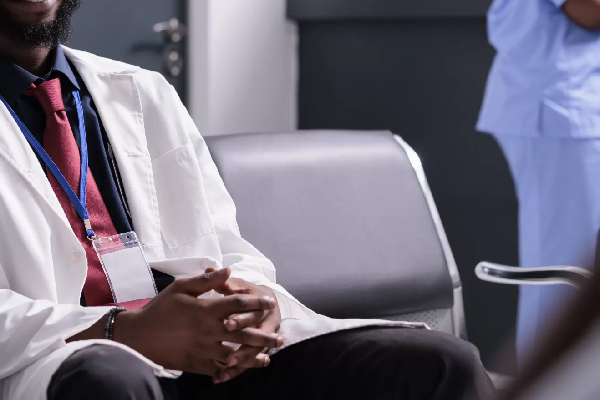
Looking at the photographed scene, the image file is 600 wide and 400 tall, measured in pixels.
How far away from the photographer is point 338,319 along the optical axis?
5.97 feet

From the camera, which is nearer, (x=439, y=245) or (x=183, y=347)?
(x=183, y=347)

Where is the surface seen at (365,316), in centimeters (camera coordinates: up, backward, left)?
(-18, -193, -10)

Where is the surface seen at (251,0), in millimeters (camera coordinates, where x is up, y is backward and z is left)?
(645, -3889, 156)

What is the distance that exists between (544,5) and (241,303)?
1.60 m

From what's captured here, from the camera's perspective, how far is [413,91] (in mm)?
3636

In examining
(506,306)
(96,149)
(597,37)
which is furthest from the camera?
(506,306)

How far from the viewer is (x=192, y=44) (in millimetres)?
3867

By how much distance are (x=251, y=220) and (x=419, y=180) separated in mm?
322

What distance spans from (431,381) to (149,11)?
251 centimetres

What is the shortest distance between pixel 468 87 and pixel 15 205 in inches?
83.5

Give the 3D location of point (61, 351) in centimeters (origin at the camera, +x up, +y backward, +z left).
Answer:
(-18, -142, 28)

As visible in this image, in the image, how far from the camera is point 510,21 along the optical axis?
2.94 meters

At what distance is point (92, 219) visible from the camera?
1.68m

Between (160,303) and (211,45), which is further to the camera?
(211,45)

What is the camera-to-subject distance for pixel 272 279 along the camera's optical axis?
1768mm

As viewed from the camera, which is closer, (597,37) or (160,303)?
(160,303)

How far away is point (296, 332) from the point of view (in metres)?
1.62

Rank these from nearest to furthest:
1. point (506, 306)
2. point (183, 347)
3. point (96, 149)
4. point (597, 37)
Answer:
point (183, 347) < point (96, 149) < point (597, 37) < point (506, 306)

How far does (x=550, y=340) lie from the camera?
0.21m

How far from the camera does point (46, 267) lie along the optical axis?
1.55m

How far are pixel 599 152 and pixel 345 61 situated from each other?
1.23 m

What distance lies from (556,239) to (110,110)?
1377mm
